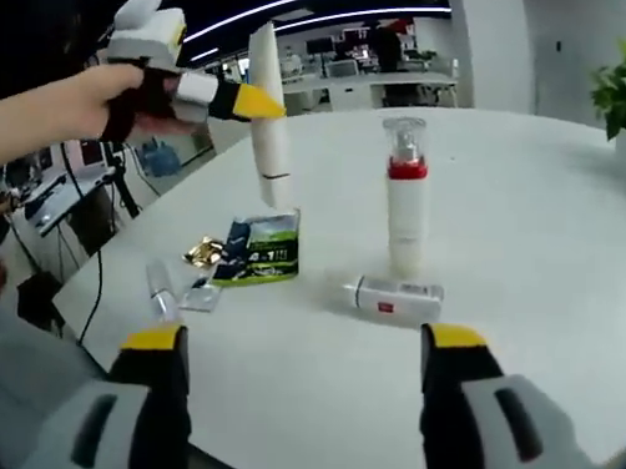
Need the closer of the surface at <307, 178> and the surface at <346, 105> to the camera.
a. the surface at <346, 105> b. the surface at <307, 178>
b
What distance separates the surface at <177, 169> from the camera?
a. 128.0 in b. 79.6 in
a
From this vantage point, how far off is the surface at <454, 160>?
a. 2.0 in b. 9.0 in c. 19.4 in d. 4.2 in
c
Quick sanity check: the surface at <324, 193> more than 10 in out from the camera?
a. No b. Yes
b
